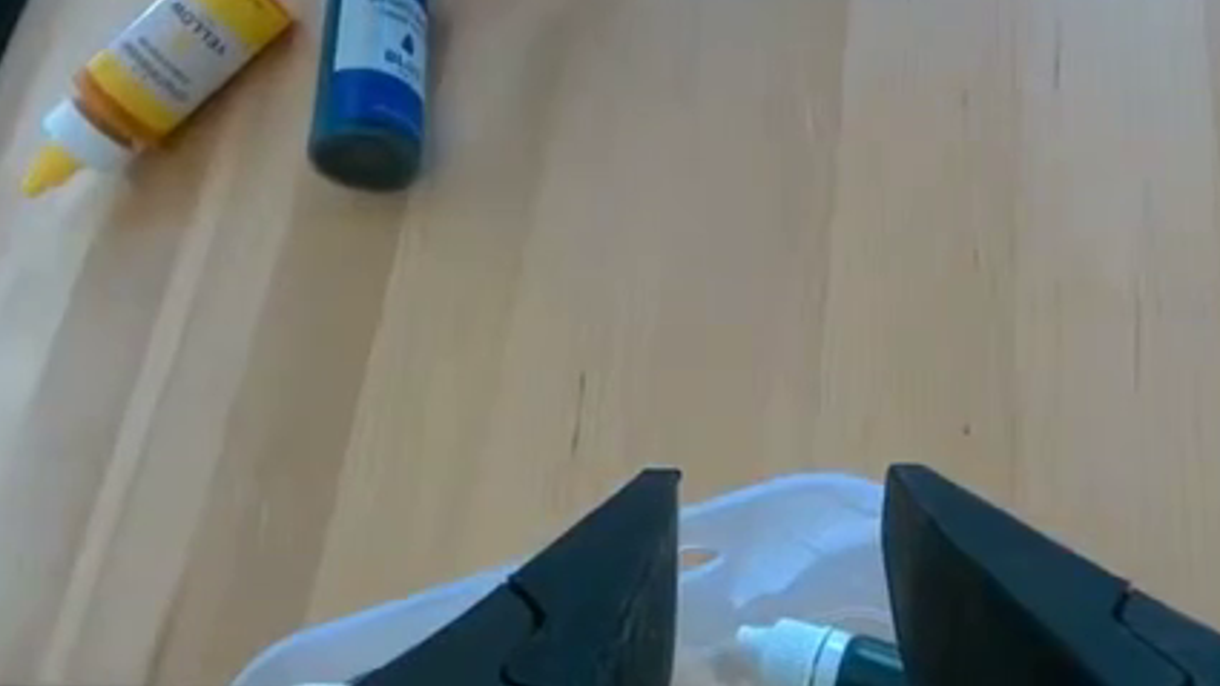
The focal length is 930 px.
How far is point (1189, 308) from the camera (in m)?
0.218
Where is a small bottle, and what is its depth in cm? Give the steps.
Position in the image: (377, 33)
Opposite edges: (324, 33), (427, 44)
Size in the image = √((427 - 324)² + (44 - 33)²) = 104 px
Real size ≈ 3.2 cm
Depth = focal length · real size / size in the image = 930 · 3.2 / 104 = 28.6 cm
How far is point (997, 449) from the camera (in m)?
0.220
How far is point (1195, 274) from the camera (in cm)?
22.1
